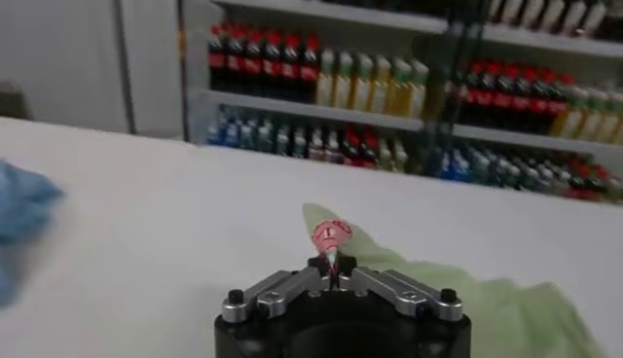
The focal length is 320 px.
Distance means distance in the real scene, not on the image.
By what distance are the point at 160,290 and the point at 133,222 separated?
124 millimetres

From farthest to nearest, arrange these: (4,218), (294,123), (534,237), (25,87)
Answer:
(25,87) > (294,123) > (534,237) > (4,218)

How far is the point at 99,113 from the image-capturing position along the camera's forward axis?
6.452 ft

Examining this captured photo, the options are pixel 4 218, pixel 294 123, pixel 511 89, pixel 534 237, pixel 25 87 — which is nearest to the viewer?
pixel 4 218

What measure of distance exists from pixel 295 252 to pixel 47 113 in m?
2.324

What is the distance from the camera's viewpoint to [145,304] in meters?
0.302

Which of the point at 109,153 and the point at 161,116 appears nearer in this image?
the point at 109,153

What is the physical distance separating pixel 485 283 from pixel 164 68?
1.951 metres

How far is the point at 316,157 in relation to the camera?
135.5 centimetres

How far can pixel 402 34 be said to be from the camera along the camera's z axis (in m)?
1.407

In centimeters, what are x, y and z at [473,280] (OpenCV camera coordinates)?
(19.5, 12.1, 38.9)

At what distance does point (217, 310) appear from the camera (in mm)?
307

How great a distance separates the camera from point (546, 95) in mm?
1229

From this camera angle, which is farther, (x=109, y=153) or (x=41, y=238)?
(x=109, y=153)

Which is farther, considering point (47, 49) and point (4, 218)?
point (47, 49)

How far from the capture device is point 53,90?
189.7 centimetres

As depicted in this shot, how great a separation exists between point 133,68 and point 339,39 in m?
1.219

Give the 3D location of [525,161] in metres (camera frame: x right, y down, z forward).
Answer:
(0.971, -0.097, 1.460)

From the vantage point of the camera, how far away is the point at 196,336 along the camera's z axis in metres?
0.282

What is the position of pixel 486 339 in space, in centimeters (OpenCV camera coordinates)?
(17.1, 15.7, 31.6)

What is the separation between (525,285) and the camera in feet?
1.293

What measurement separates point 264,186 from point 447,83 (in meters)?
0.889

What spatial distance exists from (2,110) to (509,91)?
2755 millimetres
